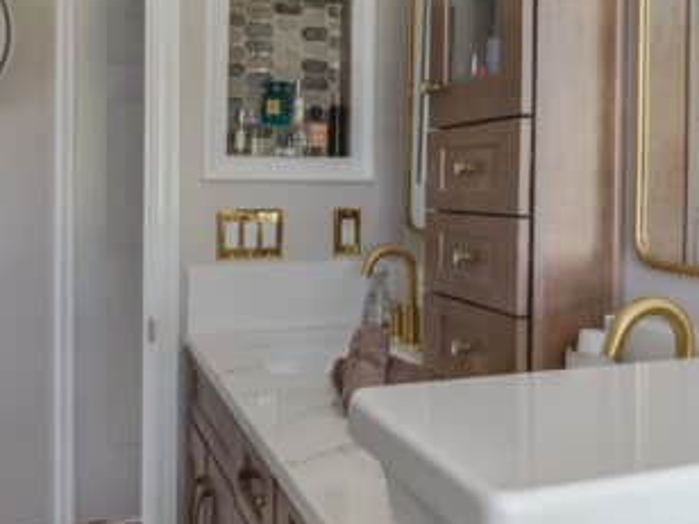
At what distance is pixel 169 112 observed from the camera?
2.08 metres

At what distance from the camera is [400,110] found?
88.2 inches

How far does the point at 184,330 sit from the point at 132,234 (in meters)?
1.02

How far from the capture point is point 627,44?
4.11 ft

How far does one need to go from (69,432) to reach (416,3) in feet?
6.29

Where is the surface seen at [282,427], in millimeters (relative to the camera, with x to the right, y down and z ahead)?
(-101, 258, 1351)

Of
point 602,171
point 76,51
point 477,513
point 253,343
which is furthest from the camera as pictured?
point 76,51

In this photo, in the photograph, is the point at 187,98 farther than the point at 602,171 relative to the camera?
Yes

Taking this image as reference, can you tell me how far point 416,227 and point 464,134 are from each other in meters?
0.78

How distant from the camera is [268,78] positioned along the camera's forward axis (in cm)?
216

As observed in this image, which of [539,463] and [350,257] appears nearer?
[539,463]

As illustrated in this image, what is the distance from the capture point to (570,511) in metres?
0.39

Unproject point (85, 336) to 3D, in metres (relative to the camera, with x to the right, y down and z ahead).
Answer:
(-0.92, 0.25, 3.05)

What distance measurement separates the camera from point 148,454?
7.15 ft

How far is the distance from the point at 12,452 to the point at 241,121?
157cm

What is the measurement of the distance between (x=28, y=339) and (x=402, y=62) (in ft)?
5.41

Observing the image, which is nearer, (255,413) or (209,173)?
(255,413)

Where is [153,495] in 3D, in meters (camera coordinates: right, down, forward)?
(-0.48, 0.58, 2.19)

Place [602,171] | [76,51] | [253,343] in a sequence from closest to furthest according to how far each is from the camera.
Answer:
[602,171] < [253,343] < [76,51]

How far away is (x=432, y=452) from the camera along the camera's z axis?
447mm

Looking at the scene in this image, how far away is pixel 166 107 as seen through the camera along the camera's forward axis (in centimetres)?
207

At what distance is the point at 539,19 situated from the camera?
47.5 inches

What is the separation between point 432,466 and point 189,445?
69.7 inches
